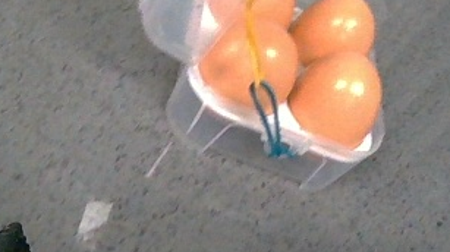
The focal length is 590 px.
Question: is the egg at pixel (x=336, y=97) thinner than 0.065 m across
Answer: yes

